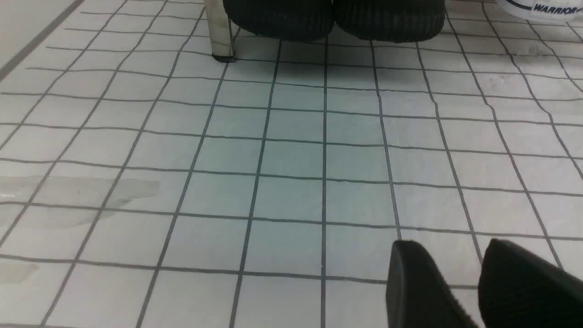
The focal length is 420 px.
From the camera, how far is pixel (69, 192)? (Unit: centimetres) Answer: 29.5 centimetres
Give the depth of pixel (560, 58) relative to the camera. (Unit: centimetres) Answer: 44.7 centimetres
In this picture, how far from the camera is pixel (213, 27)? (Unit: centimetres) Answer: 40.1 centimetres
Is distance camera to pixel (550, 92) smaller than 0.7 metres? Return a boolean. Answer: true
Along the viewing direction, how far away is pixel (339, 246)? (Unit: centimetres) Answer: 26.5 centimetres
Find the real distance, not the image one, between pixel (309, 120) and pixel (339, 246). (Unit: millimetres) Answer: 131 millimetres
